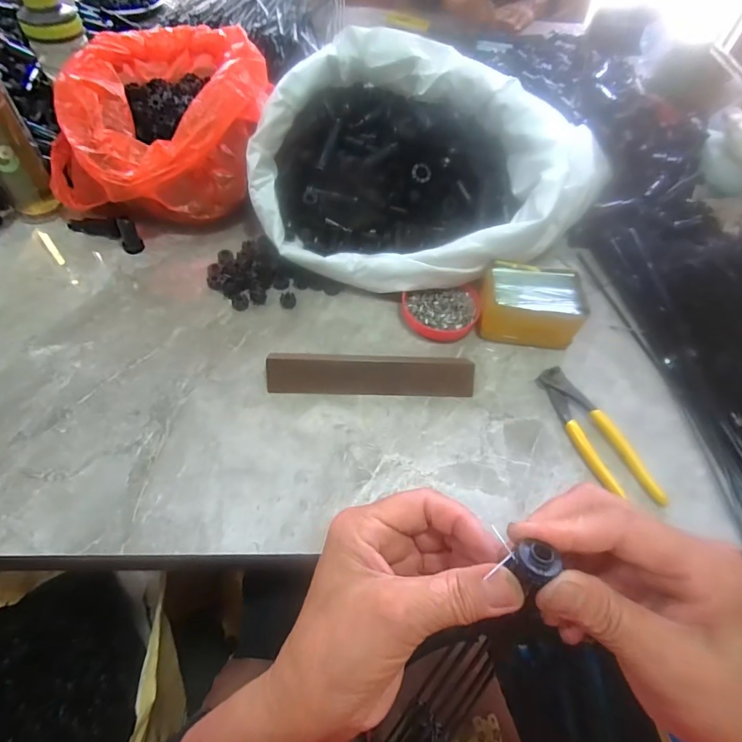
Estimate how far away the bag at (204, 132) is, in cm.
57.7
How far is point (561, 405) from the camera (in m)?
0.44
